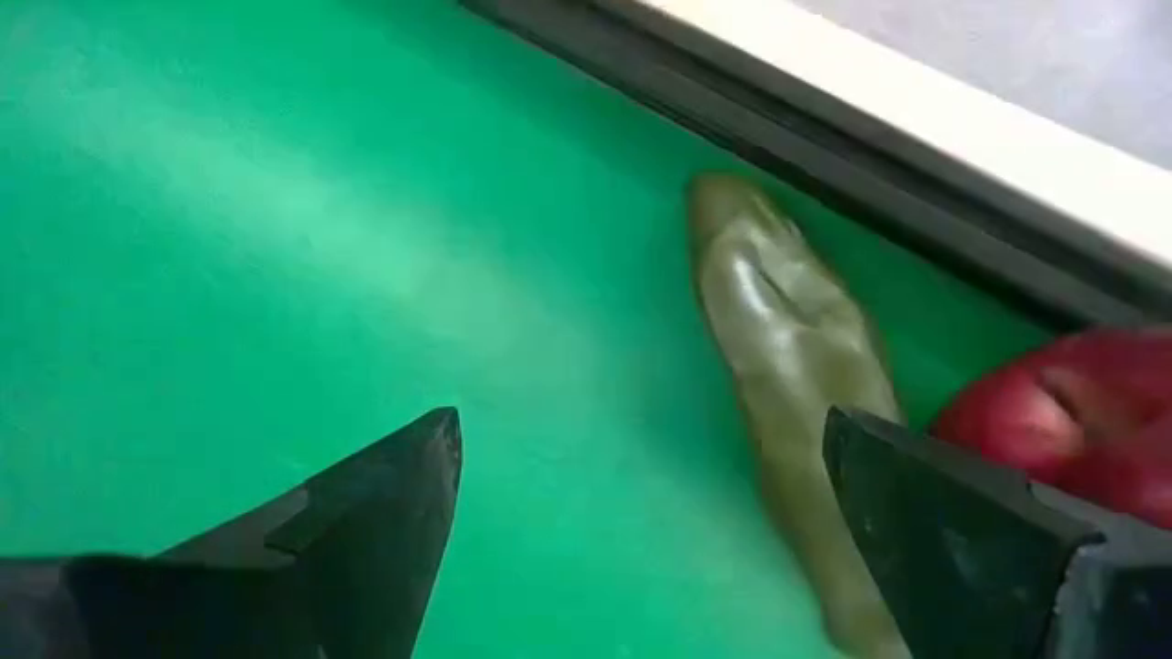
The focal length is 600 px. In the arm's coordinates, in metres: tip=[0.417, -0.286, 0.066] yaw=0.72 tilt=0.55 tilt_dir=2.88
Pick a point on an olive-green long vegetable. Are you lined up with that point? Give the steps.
Olive-green long vegetable: at (784, 359)
Going straight down, the gripper lands at: (706, 416)
Gap right in the image ≈ 0.022 m
Gap up in the image ≈ 0.015 m
Image right, in the arm's axes = (cos(yaw), sin(yaw)) = (cos(0.72), sin(0.72)) = (0.752, 0.659)
Image up, in the arm's axes = (-sin(yaw), cos(yaw)) = (-0.659, 0.752)
Move = gap right × image right + gap up × image up = 0.022 × (0.752, 0.659) + 0.015 × (-0.659, 0.752) = (0.007, 0.026) m
Target = tip + move = (0.417, -0.286) + (0.007, 0.026) = (0.424, -0.260) m
Length of the move = √(0.007² + 0.026²) = 0.027 m
Lined up (within 0.02 m)? 0.027 ≥ 0.02, so no
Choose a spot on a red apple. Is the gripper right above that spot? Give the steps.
Red apple: at (1072, 425)
Going straight down, the gripper lands at: (706, 416)
Gap right in the image ≈ 0.070 m
Gap up in the image ≈ 0.002 m
Image right, in the arm's axes = (cos(yaw), sin(yaw)) = (cos(0.72), sin(0.72)) = (0.752, 0.659)
Image up, in the arm's axes = (-sin(yaw), cos(yaw)) = (-0.659, 0.752)
Move = gap right × image right + gap up × image up = 0.070 × (0.752, 0.659) + 0.002 × (-0.659, 0.752) = (0.051, 0.048) m
Target = tip + move = (0.417, -0.286) + (0.051, 0.048) = (0.468, -0.238) m
Length of the move = √(0.051² + 0.048²) = 0.070 m
Lined up (within 0.02 m)? 0.070 ≥ 0.02, so no
